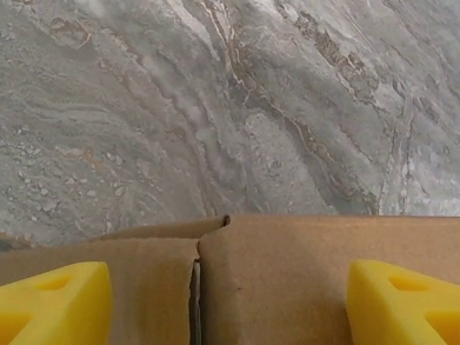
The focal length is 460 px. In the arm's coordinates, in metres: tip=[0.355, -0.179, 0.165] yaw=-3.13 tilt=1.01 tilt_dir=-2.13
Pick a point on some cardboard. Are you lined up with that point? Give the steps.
Cardboard: at (308, 302)
Where the gripper would land if lowered straight down: (216, 287)
Gap right in the image: about 0.018 m
Gap up in the image: about -0.003 m
Image right, in the arm's axes = (cos(yaw), sin(yaw)) = (cos(-3.13), sin(-3.13)) = (-1.000, -0.012)
Image up, in the arm's axes = (-sin(yaw), cos(yaw)) = (0.012, -1.000)
Move = gap right * image right + gap up * image up = 0.018 * (-1.000, -0.012) + (-0.003) * (0.012, -1.000) = (-0.018, 0.003) m
New position = tip + move = (0.355, -0.179) + (-0.018, 0.003) = (0.337, -0.176) m
Length of the move = sqrt((-0.018)^2 + 0.003^2) = 0.018 m
Lined up (within 0.02 m)? 0.018 < 0.02, so yes
